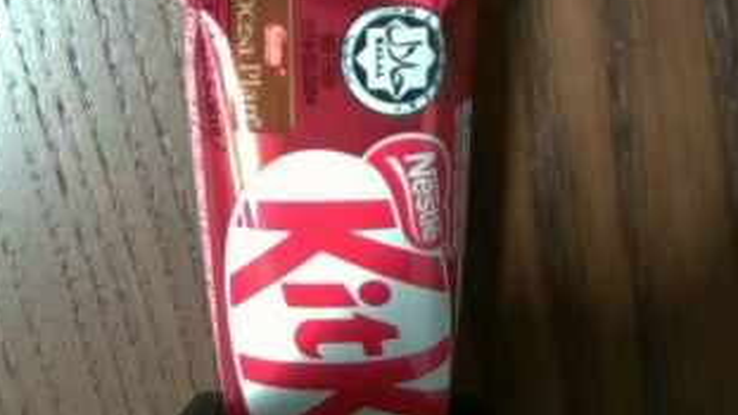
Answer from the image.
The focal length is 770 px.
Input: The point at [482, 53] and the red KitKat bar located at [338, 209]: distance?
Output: 0.027 m
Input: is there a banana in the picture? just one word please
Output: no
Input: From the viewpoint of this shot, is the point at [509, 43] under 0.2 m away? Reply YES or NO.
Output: YES
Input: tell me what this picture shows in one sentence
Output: a shiny red and white wrapped snack seen up close against a wood-grain surface that's pale on the left and dark brown on the right.
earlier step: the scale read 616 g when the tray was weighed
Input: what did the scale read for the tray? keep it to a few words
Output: 616 g
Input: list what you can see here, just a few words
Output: kitkat bar, wood-grain surface
